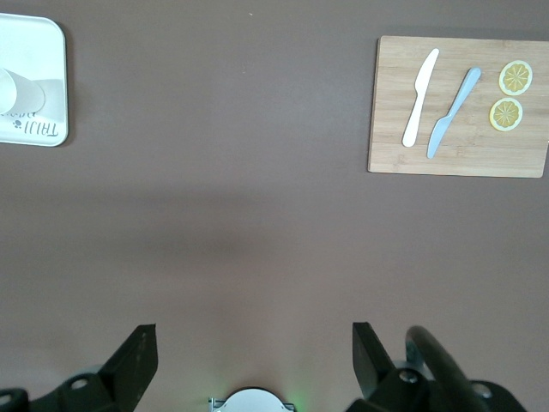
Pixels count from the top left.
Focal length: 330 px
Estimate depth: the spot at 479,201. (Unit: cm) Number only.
64.5

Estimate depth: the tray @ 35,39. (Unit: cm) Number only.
58.3

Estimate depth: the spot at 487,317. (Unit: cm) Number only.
69.3

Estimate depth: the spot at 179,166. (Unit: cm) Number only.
63.2

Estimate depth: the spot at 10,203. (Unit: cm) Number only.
64.6

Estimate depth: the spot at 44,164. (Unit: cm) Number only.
63.1

